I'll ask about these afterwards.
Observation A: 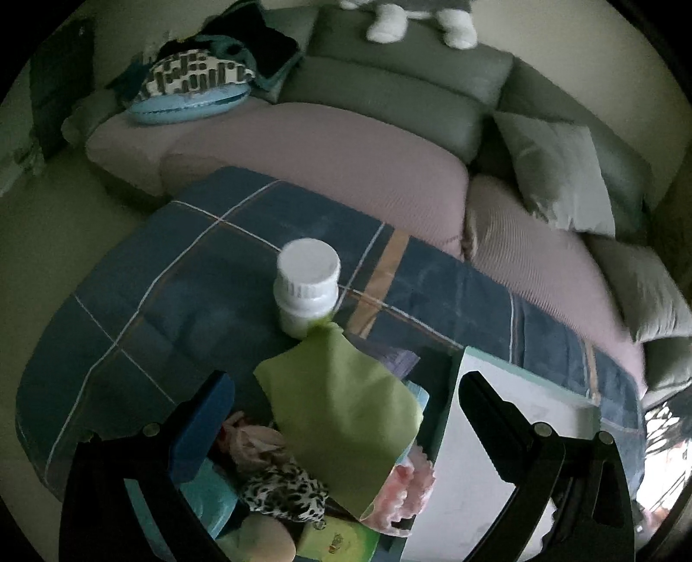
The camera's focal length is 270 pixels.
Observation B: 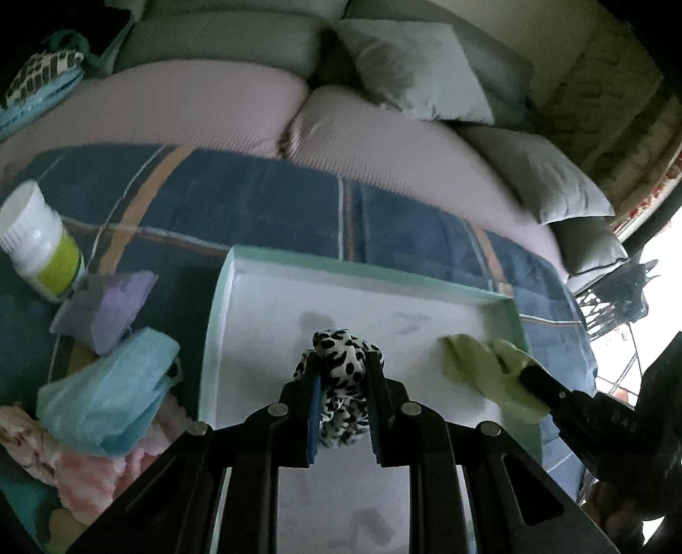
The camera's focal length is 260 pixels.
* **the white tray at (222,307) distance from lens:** 15.6cm
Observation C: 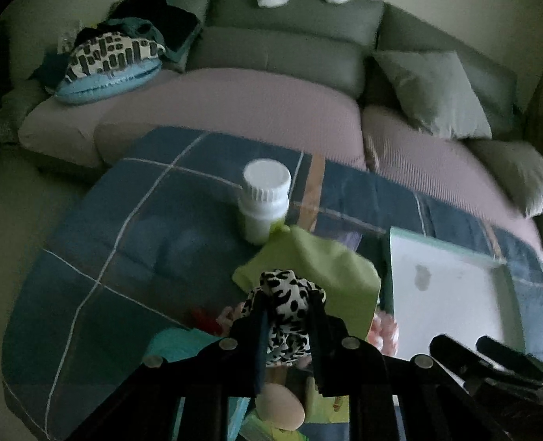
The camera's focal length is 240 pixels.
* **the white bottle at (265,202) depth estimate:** 24.4cm
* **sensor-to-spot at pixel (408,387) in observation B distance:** 19.2cm
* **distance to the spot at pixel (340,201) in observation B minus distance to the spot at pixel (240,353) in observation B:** 10.8cm
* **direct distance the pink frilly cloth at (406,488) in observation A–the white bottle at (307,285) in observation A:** 17.8cm
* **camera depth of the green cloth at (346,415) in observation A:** 16.9cm
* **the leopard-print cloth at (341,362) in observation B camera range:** 10.6cm
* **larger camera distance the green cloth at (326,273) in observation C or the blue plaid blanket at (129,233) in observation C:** the blue plaid blanket
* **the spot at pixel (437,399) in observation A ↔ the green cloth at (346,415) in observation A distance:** 12.7cm
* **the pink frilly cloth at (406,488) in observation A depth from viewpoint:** 16.4cm
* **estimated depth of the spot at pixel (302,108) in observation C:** 60.9cm
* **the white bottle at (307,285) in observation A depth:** 19.3cm
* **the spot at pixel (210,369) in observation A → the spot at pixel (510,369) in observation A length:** 32.3cm
